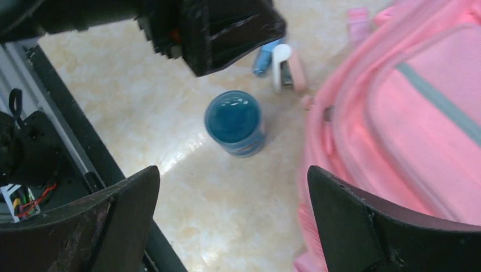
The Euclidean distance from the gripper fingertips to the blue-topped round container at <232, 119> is 13 cm.
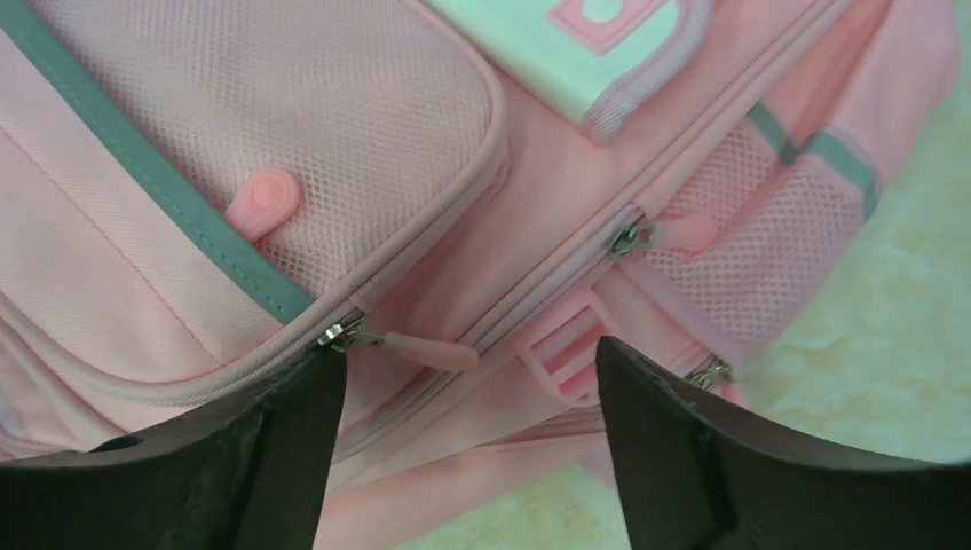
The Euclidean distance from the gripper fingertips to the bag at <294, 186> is 7 cm.
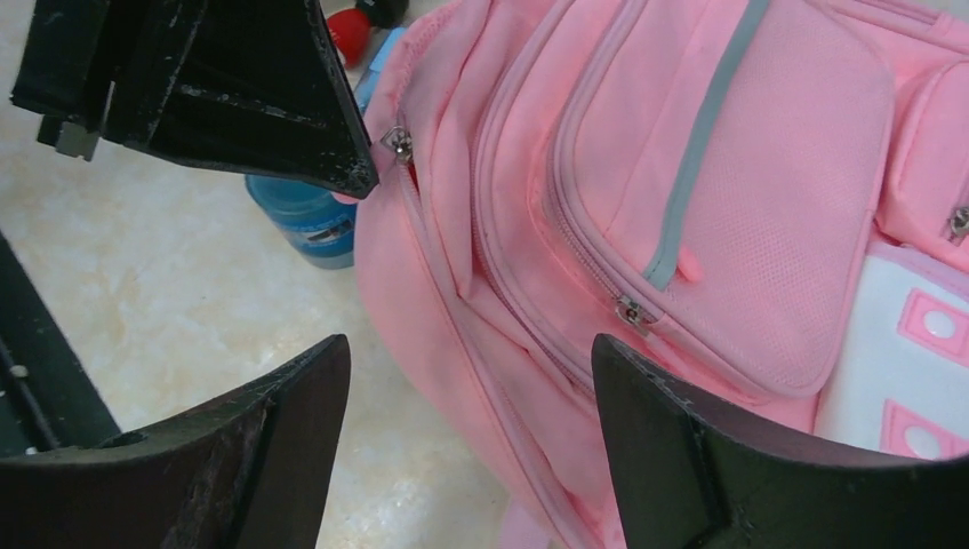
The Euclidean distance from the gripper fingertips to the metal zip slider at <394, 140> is 9 cm.
